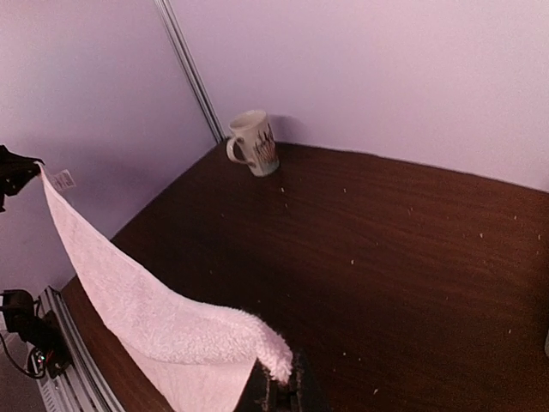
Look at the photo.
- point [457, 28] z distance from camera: 35.0 cm
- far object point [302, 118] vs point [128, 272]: point [302, 118]
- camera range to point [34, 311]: 49.4 cm
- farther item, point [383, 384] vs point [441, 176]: point [441, 176]
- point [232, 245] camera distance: 54.8 cm
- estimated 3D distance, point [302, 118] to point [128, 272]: 60.2 cm
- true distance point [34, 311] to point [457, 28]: 104.0 cm
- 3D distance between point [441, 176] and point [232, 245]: 43.7 cm
